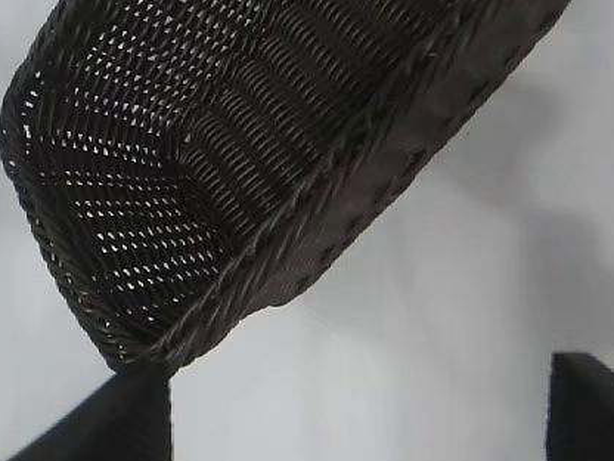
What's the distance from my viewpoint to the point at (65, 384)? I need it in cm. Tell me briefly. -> About 47.7 cm.
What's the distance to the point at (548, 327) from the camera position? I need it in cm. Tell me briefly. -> Approximately 30.9 cm.
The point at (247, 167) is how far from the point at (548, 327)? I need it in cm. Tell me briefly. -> ~17.9 cm
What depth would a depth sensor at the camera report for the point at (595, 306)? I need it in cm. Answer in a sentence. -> The point at (595, 306) sits about 30.0 cm away.
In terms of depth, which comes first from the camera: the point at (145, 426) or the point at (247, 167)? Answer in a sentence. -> The point at (145, 426) is closer.
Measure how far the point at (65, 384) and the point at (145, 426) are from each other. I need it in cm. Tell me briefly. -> approx 39.4 cm
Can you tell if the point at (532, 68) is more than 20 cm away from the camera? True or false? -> True
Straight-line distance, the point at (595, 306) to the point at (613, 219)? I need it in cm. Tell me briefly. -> Just about 3.6 cm.
